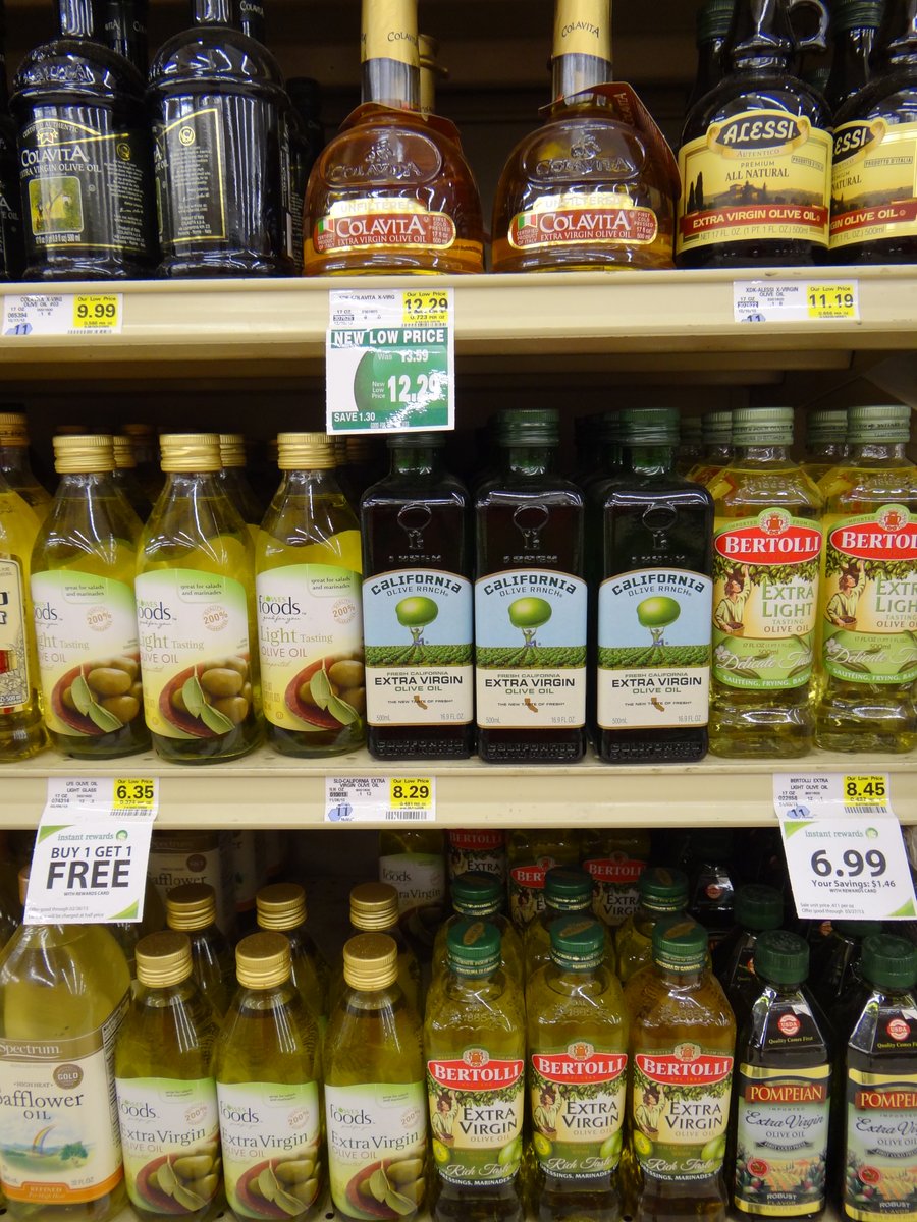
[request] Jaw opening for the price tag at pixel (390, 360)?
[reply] 8.6 cm
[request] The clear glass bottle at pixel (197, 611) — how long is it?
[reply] 23.8 cm
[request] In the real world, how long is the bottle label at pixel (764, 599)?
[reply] 13.0 cm
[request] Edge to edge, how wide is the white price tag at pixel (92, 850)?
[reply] 8.2 cm
